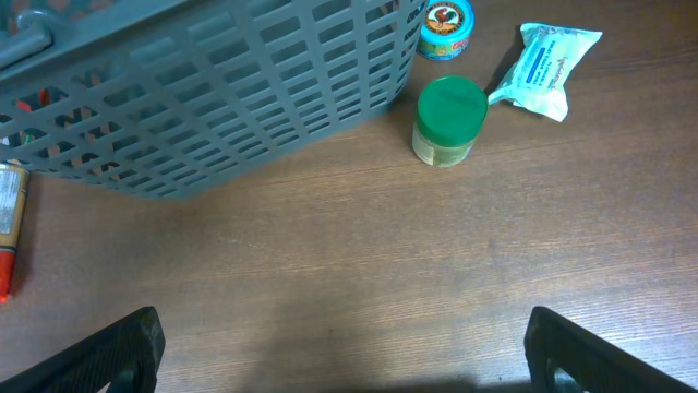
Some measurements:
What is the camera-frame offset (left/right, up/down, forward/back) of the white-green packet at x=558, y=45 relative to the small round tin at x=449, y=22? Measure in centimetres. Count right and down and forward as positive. +11.7, +3.8, -2.6
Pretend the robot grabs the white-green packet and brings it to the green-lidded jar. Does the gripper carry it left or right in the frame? left
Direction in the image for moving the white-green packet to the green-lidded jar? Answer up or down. down
